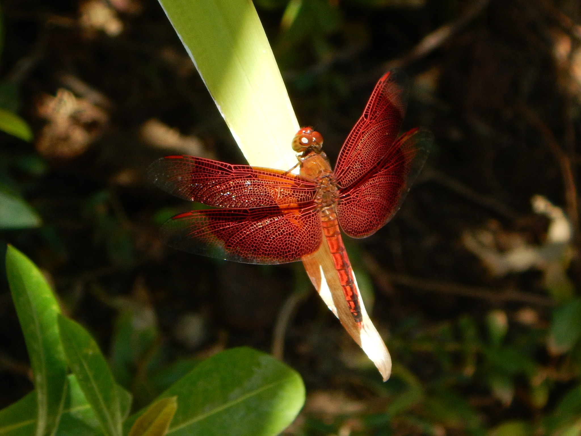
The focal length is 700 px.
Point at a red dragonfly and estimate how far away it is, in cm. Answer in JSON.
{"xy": [304, 196], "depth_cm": 13.1}
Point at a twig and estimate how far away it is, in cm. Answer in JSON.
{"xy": [452, 286], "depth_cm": 23.1}
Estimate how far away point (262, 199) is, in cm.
12.7
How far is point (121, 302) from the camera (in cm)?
19.9
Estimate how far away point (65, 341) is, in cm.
11.4
